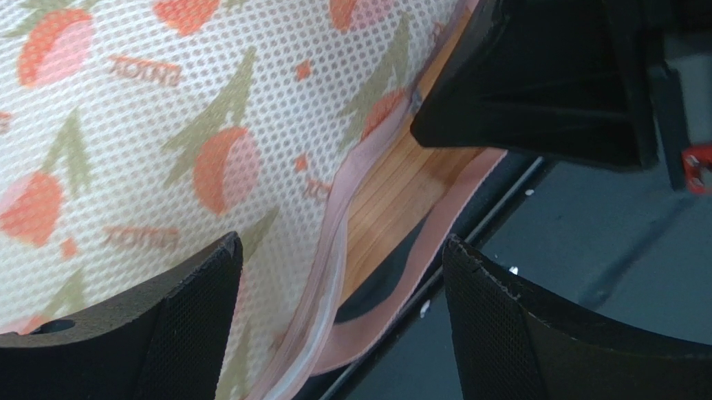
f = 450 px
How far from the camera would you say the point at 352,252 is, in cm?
About 20.2 cm.

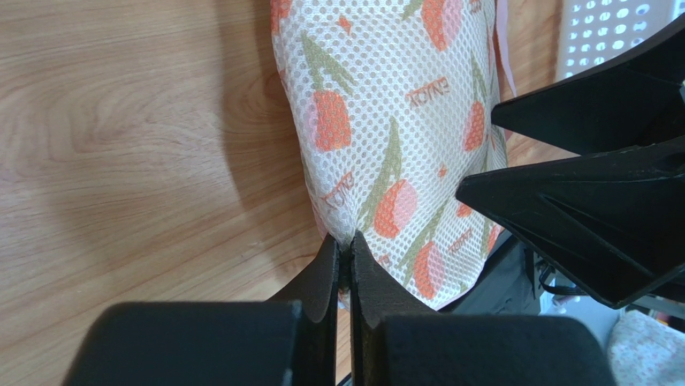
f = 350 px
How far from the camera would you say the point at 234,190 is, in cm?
About 14.7 cm.

